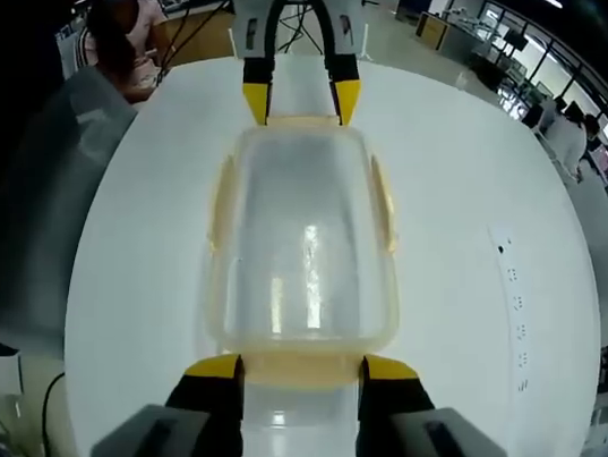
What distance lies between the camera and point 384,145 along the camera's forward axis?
31.7 centimetres

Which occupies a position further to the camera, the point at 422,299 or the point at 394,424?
the point at 422,299

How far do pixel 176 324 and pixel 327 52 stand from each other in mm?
265

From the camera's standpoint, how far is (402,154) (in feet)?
1.03

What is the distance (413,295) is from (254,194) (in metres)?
0.19

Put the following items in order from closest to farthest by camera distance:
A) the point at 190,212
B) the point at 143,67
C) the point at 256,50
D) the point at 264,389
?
the point at 256,50, the point at 264,389, the point at 190,212, the point at 143,67

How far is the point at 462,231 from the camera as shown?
263 millimetres

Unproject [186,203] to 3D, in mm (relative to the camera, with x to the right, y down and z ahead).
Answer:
(-133, -30, 246)

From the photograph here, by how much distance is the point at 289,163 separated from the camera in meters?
0.22

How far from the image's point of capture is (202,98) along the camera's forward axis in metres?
0.35

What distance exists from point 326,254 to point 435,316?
0.458ft

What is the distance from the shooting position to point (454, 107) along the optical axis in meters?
0.43

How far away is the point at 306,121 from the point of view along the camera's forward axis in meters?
0.19

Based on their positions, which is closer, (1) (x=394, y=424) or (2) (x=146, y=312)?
(1) (x=394, y=424)

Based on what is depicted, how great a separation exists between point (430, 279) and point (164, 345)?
0.28 metres

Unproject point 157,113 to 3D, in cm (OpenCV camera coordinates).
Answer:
(-25.4, -20.6, 32.5)

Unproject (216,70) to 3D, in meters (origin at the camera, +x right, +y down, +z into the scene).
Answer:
(-0.182, -0.339, 0.401)

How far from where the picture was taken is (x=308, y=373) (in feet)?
0.34

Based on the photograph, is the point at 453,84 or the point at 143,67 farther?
the point at 453,84

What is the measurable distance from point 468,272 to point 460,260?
0.02 m

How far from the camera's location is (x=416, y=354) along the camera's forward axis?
0.19 metres

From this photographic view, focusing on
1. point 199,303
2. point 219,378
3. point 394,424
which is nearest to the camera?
point 394,424

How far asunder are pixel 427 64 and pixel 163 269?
3.85 m
